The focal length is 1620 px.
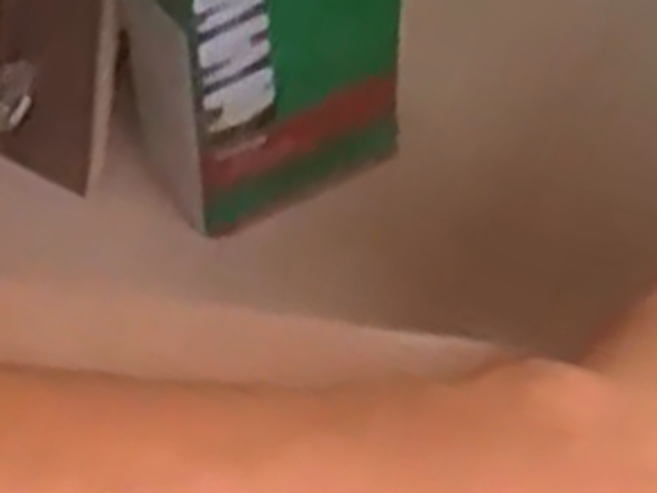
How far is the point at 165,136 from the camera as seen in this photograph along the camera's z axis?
43.04 inches

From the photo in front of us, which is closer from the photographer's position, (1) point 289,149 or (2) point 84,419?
(2) point 84,419

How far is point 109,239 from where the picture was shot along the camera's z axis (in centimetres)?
108.7

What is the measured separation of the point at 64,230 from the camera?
3.507 feet

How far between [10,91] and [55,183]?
0.068 meters

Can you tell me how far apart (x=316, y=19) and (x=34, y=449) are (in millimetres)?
718

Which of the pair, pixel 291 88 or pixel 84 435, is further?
pixel 291 88

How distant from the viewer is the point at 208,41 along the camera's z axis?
3.043 feet

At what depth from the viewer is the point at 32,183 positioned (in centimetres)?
104.7

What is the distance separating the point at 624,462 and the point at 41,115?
777mm

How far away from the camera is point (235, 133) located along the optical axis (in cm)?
99.5

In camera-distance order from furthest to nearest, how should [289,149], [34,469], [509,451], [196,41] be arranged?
[289,149], [196,41], [509,451], [34,469]

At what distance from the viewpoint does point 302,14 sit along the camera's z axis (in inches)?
37.99

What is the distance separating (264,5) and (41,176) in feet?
0.694

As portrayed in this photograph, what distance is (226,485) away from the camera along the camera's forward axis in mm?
289

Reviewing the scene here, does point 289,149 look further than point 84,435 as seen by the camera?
Yes

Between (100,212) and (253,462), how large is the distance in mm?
799

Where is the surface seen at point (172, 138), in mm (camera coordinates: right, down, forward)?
(-106, -73, 1093)

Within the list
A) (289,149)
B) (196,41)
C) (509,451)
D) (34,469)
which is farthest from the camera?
(289,149)

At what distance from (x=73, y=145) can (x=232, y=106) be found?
136 mm

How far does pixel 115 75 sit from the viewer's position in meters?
1.048

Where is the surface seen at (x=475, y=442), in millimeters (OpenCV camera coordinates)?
(29, 38, 319)

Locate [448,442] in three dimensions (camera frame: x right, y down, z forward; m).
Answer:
(0.023, 0.038, 0.317)
